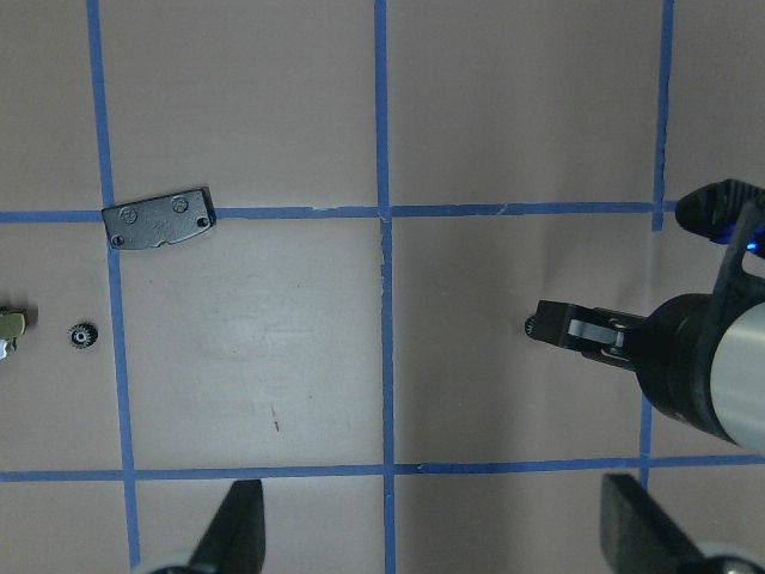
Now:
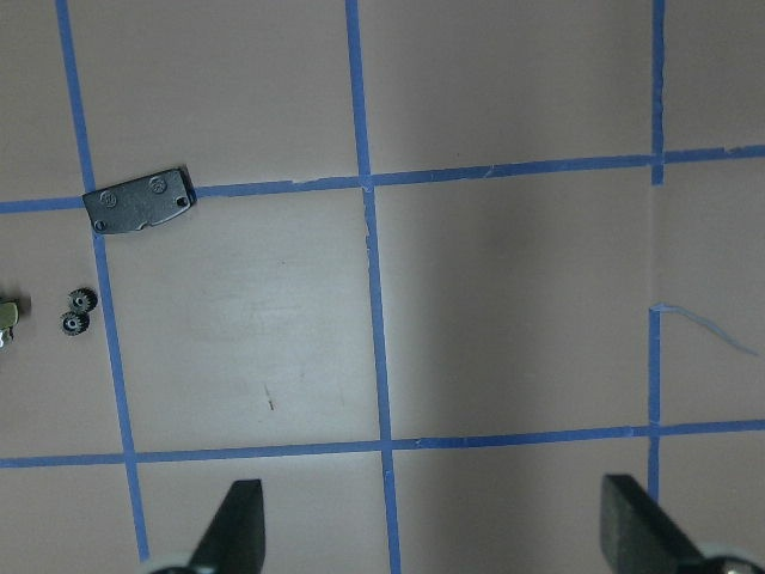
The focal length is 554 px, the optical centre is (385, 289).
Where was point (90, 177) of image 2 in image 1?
[109, 192]
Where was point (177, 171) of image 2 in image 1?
[199, 192]
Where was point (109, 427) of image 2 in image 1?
[109, 443]
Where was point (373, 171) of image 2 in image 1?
[392, 203]
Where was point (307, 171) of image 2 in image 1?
[328, 199]
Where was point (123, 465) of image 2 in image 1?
[122, 482]
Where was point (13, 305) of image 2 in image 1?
[20, 316]
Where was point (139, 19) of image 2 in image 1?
[171, 42]
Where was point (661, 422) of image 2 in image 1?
[651, 455]
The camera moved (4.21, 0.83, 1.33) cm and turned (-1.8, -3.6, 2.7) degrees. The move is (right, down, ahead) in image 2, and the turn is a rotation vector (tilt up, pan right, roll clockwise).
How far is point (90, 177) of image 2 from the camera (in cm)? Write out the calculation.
Same point in image 1: (109, 192)
Lens distortion: small
With the camera's turn undone = (109, 192) rotated by (1.8, 3.6, -2.7) degrees = (145, 189)
Disparity in x = 145 - 90 = 55 px
Pixels from centre = 145 - 385 = -240 px
Depth = (focal length · move right - pixels from centre · move ahead) / disparity = (554 · 4.21 - (-240) · 1.33) / 55 = (2332.34 - (-319.2)) / 55 = 2651.54 / 55 = 48.2 cm
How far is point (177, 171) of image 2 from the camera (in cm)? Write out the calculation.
Same point in image 1: (199, 192)
Lens distortion: small
With the camera's turn undone = (199, 192) rotated by (1.8, 3.6, -2.7) degrees = (231, 184)
Disparity in x = 231 - 177 = 54 px
Pixels from centre = 231 - 385 = -154 px
Depth = (focal length · move right - pixels from centre · move ahead) / disparity = (554 · 4.21 - (-154) · 1.33) / 54 = (2332.34 - (-204.82)) / 54 = 2537.16 / 54 = 47.0 cm
